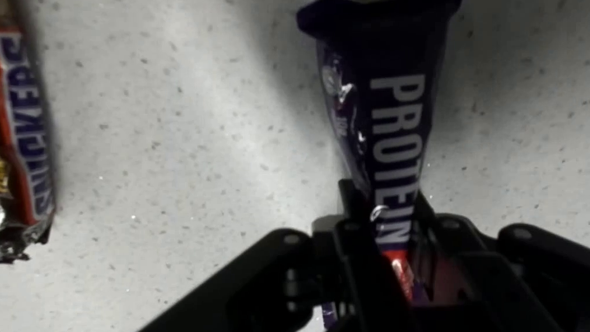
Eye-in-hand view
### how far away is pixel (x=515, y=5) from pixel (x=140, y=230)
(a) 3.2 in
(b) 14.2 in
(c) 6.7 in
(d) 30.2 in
(c) 6.7 in

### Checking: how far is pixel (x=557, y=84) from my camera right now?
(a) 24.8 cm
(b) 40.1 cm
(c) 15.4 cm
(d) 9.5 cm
(c) 15.4 cm

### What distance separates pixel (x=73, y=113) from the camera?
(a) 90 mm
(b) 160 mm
(b) 160 mm

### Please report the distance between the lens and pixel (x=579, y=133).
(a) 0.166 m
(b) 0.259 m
(a) 0.166 m

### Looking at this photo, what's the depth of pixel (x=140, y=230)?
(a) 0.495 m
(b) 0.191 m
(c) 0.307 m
(b) 0.191 m

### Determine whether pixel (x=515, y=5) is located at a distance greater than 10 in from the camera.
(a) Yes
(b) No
(b) No

